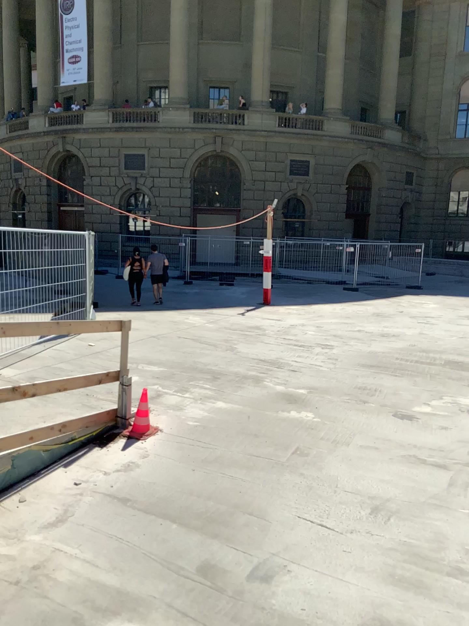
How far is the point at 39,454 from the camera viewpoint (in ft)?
15.0

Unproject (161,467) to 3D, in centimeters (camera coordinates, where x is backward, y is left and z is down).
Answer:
(-465, 67, 140)

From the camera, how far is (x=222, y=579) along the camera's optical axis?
3.22 metres

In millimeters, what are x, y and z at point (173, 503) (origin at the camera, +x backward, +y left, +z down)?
(-4066, 487, 1508)

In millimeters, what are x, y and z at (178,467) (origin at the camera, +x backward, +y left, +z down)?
(-4637, 511, 1392)

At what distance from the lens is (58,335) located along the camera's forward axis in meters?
4.54

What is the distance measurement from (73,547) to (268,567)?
53.0 inches

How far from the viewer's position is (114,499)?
13.7 feet

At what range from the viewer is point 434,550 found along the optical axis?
140 inches

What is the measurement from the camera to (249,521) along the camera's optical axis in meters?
3.86

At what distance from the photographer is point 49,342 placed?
445 centimetres

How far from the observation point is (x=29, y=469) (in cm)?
448

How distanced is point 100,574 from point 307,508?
1.61 metres

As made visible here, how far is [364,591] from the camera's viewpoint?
10.3 ft
